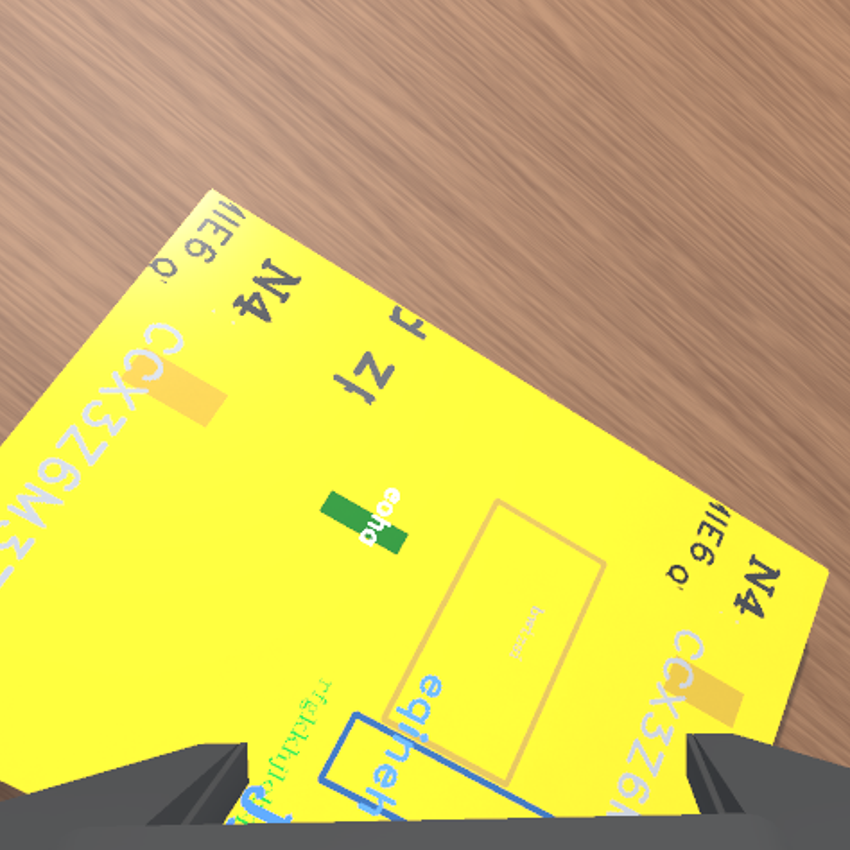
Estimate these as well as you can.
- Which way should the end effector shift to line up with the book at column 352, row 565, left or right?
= left
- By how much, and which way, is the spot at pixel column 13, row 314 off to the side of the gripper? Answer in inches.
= 4.7 left
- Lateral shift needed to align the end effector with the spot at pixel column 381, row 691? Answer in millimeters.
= 24 left
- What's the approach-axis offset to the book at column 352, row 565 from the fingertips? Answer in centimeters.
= 7.4
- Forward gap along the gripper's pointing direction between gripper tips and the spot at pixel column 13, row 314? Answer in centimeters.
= 9.5
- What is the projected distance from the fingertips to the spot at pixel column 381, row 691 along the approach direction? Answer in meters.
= 0.066
